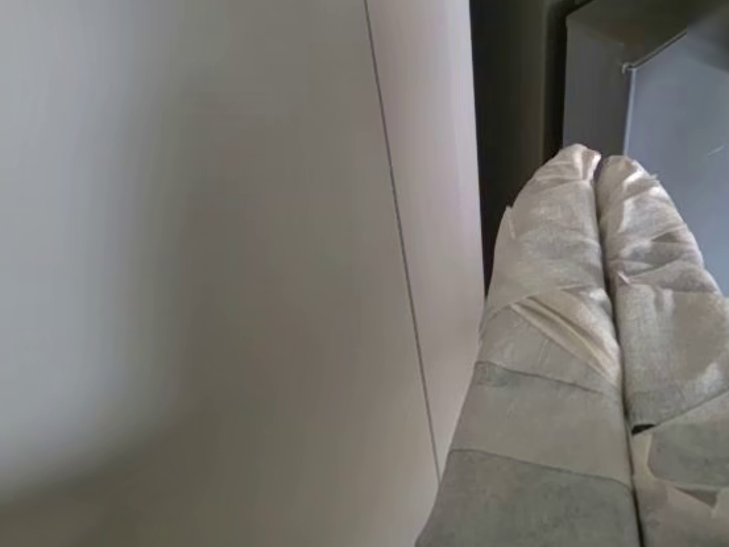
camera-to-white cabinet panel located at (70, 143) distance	31.1 centimetres
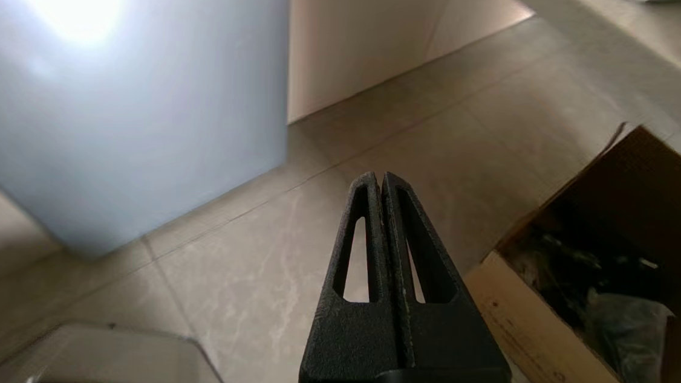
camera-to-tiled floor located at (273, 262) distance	103.7 centimetres
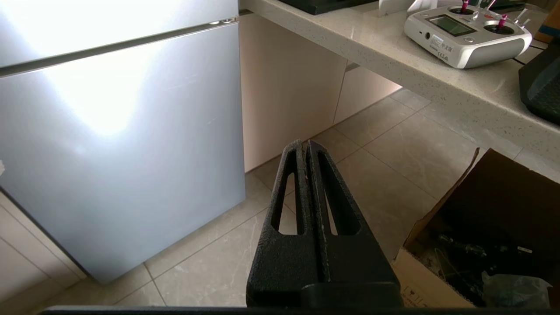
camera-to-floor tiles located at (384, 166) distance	137.4 centimetres
